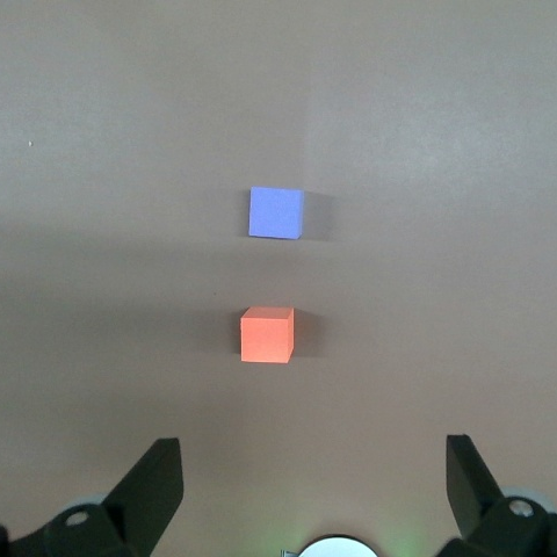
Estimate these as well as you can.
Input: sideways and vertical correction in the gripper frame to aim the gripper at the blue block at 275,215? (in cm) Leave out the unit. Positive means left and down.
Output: 7.0, -9.4
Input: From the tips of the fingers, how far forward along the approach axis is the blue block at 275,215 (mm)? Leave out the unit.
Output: 403
